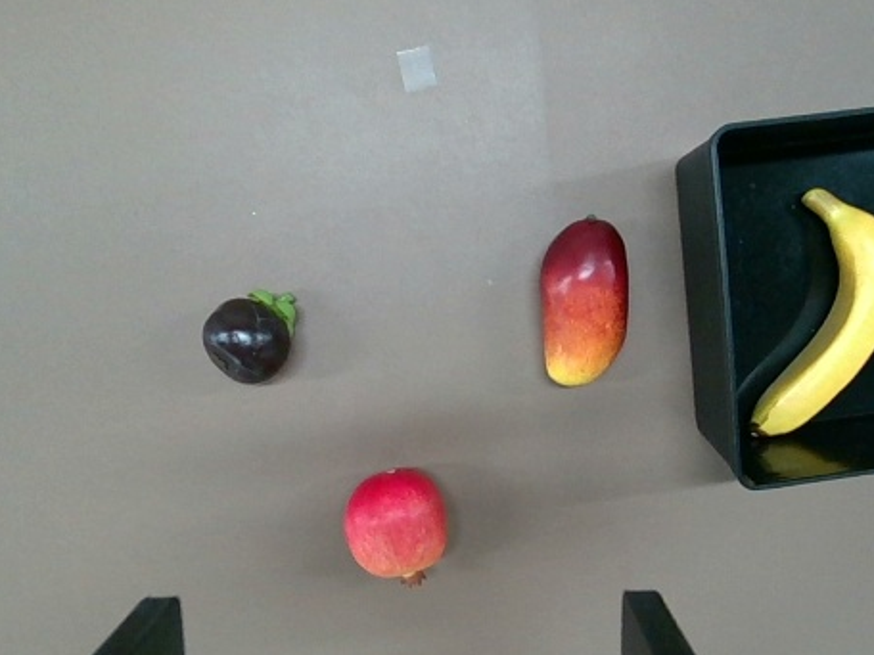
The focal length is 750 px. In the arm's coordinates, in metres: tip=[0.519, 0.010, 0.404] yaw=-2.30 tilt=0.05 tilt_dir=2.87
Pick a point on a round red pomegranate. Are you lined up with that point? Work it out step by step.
Round red pomegranate: at (395, 523)
Going straight down, the gripper lands at: (430, 341)
Error right in the picture ~ -0.027 m
Error up in the picture ~ -0.122 m
Picture right, in the arm's axes = (cos(yaw), sin(yaw)) = (cos(-2.30), sin(-2.30)) = (-0.666, -0.746)
Picture up, in the arm's axes = (-sin(yaw), cos(yaw)) = (0.746, -0.666)
Move = error right * picture right + error up * picture up = -0.027 * (-0.666, -0.746) + (-0.122) * (0.746, -0.666) = (-0.073, 0.101) m
Target = tip + move = (0.519, 0.010) + (-0.073, 0.101) = (0.446, 0.111) m
Distance to move = sqrt((-0.073)**2 + 0.101**2) = 0.125 m
Lined up (within 0.02 m)? 0.125 >= 0.02, so no
